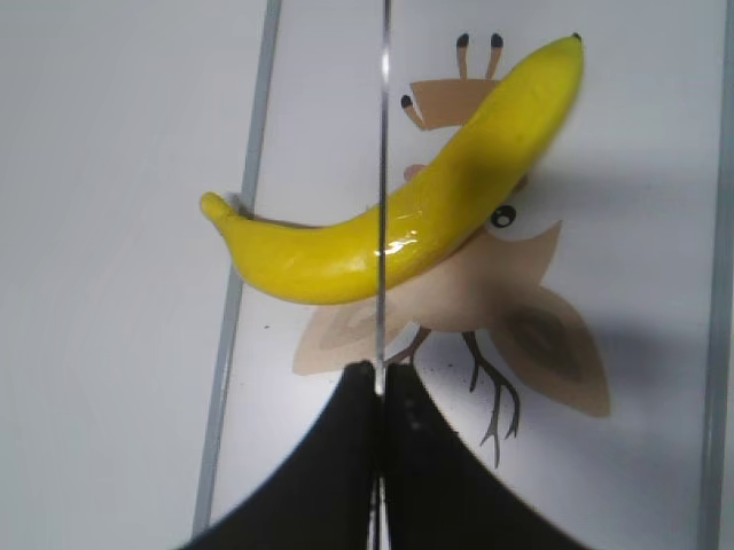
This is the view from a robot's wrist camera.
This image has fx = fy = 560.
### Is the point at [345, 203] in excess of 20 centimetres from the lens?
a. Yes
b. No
a

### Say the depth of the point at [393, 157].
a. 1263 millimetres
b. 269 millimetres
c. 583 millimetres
b

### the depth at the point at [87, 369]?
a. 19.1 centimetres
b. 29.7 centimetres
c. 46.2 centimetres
b

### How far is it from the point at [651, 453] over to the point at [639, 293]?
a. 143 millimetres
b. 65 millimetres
b

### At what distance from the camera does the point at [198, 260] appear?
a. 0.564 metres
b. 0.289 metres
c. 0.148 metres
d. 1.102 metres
b

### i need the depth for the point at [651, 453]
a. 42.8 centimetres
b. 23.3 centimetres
b

